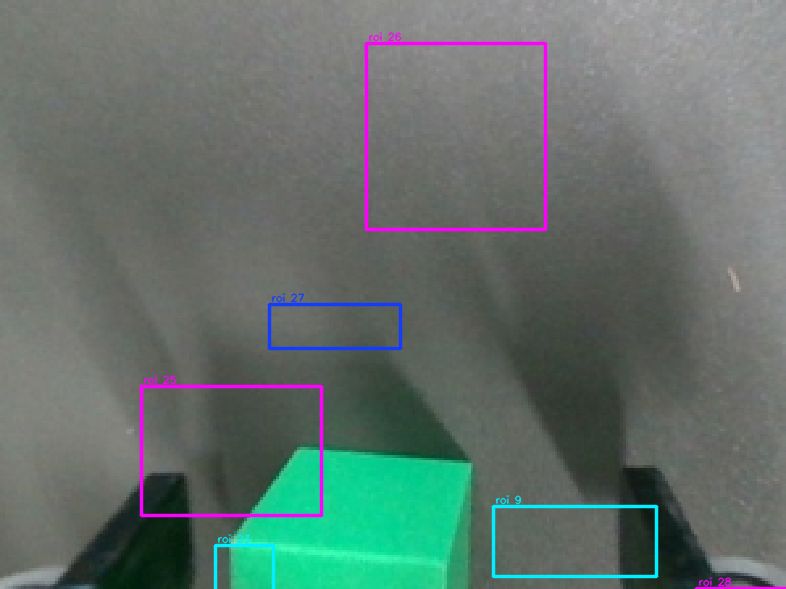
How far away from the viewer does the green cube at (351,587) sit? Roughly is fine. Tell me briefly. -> Estimated at 0.13 meters.
